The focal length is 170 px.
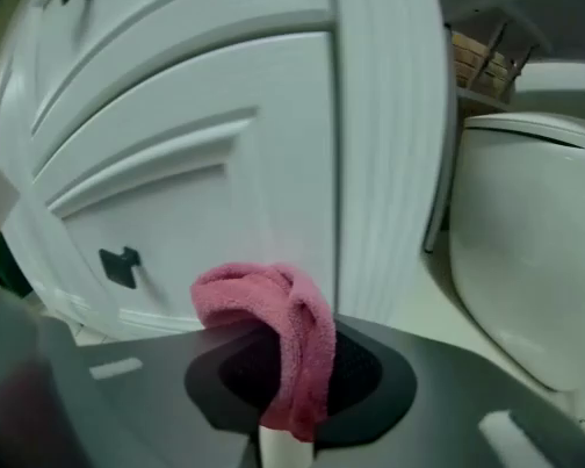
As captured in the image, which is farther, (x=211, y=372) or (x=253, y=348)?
(x=253, y=348)

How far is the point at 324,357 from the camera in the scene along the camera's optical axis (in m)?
0.077

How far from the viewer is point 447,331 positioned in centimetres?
34.3

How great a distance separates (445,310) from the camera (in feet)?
1.257

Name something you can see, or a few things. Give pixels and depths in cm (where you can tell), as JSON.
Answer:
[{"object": "grooved corner post", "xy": [388, 142]}, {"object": "crumpled pink terry cloth", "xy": [309, 348], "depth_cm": 8.2}]

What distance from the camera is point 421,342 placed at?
2.33 inches

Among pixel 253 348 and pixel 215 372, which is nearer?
pixel 215 372

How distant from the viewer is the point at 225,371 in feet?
0.187

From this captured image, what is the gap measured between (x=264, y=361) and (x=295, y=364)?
0.016m

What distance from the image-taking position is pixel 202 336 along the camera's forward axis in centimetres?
6.9

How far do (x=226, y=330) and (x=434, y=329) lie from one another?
0.549 meters

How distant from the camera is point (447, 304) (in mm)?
392

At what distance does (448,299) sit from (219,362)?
62.3 cm

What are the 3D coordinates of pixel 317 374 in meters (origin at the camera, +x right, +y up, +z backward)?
(0.012, -0.074, -0.078)

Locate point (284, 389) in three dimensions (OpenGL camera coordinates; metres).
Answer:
(-0.005, -0.087, -0.080)

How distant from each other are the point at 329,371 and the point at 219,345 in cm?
5.5

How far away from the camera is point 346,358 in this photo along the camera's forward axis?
7.2cm

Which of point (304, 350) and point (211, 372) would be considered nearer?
point (211, 372)
